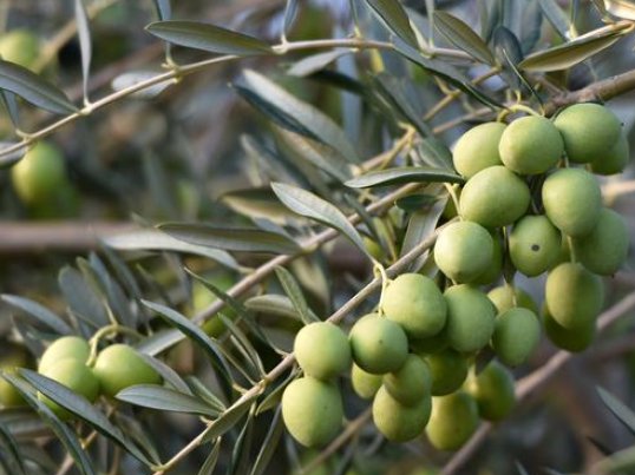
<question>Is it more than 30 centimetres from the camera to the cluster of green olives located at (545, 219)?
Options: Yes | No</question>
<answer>Yes</answer>
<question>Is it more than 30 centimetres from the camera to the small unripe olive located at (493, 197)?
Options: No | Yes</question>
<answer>Yes</answer>
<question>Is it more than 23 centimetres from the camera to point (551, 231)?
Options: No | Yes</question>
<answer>Yes</answer>
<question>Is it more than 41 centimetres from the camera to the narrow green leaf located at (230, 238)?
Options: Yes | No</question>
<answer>Yes</answer>
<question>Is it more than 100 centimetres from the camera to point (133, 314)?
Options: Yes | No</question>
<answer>No</answer>
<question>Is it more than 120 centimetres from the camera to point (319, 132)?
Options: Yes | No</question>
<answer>No</answer>
